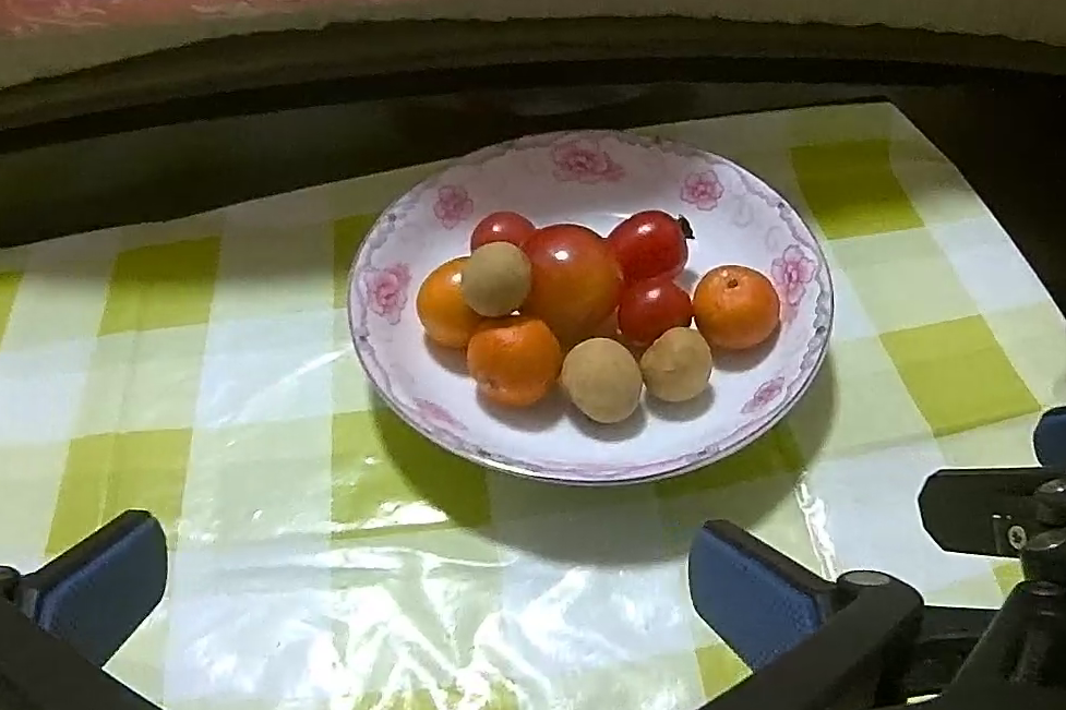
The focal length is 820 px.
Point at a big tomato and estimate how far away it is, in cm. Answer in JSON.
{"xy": [571, 279], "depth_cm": 28.8}
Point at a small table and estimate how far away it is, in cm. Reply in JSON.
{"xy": [54, 365], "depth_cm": 34.1}
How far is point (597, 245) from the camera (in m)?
0.294
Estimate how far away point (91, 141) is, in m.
0.368
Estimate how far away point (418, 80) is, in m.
0.362
